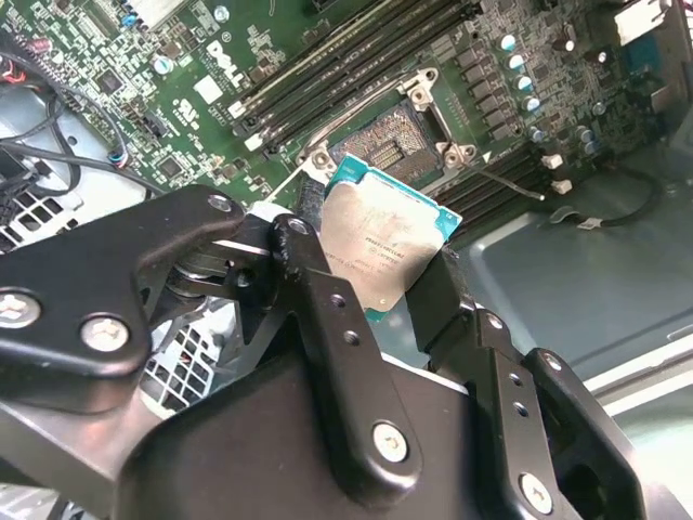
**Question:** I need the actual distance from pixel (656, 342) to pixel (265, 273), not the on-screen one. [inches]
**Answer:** roughly 6.8in

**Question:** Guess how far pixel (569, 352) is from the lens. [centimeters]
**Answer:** About 20.9cm.

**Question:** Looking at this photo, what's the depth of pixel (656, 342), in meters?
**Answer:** The depth is 0.181m.

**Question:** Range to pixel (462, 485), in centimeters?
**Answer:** Its depth is about 7.0cm.

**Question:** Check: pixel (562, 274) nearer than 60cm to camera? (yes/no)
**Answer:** Yes

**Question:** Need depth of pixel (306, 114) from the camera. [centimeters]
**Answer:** The depth is 26.5cm.

